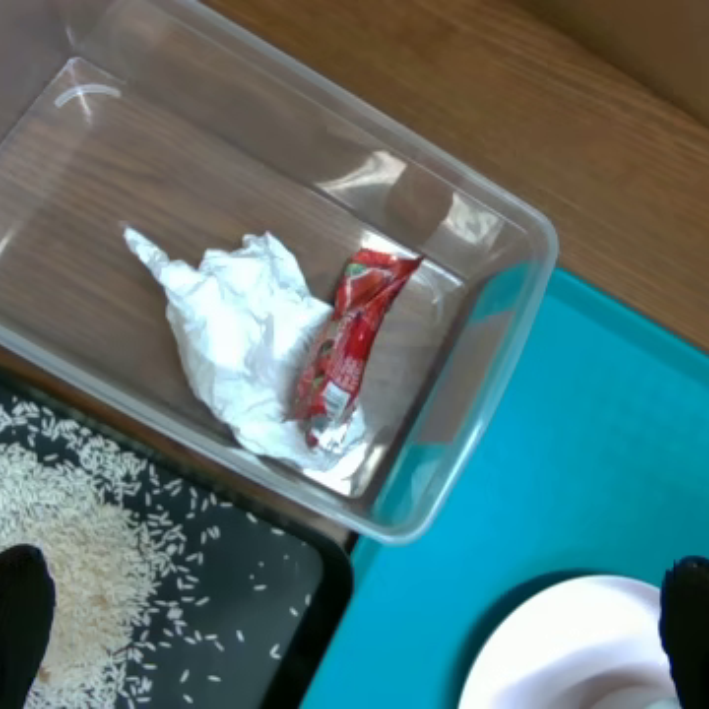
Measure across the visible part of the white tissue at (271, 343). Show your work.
Real size ~ 8.4 cm
Endpoints: (190, 380), (326, 319)
Size in the image = sqrt((326 - 190)**2 + (380 - 319)**2) = 149 px
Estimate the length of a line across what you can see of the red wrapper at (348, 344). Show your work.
Real size ~ 3.1 cm
Endpoints: (319, 332), (370, 354)
Size in the image = sqrt((370 - 319)**2 + (354 - 332)**2) = 56 px
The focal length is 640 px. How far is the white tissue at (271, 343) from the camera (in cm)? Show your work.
Depth = focal length * real size / size in the image = 640 * 8.4 / 149 = 36.1 cm
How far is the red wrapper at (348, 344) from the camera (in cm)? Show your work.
Depth = focal length * real size / size in the image = 640 * 3.1 / 56 = 35.4 cm
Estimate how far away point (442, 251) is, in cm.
39.5
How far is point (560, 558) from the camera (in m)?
0.405
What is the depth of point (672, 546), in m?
0.421
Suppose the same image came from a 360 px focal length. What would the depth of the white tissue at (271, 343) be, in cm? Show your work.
Depth = focal length * real size / size in the image = 360 * 8.4 / 149 = 20.3 cm
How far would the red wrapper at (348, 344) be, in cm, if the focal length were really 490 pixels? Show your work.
Depth = focal length * real size / size in the image = 490 * 3.1 / 56 = 27.1 cm
